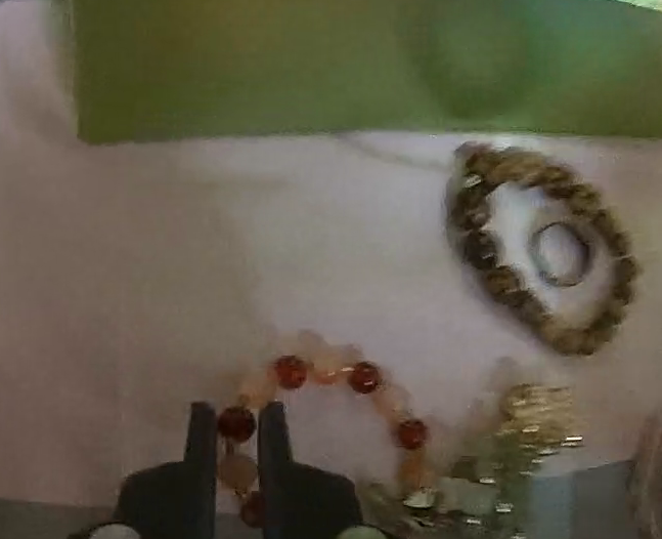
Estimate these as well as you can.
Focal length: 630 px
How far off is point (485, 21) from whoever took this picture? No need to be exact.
~124 mm.
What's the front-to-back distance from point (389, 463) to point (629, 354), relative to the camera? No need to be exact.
~34 mm.
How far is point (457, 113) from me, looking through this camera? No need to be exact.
~170 mm.
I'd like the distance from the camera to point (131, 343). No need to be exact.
~138 mm.
